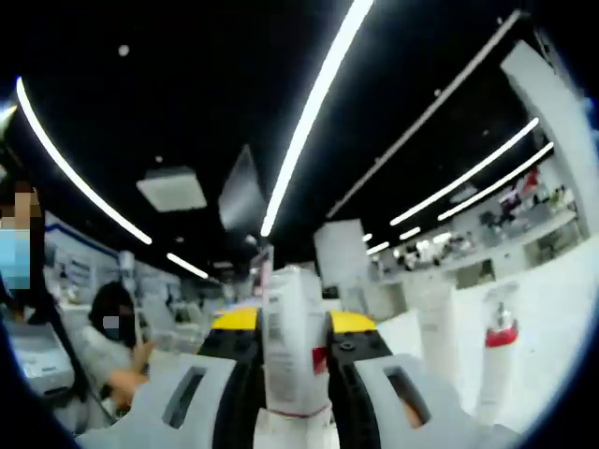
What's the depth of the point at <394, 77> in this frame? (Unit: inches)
62.4in.
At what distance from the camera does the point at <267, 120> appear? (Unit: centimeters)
211.7cm.
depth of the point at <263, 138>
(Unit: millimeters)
2388mm.
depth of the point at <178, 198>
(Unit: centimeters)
276.3cm.
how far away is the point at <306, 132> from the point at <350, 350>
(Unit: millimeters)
2263mm.
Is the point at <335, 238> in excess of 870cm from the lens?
No.
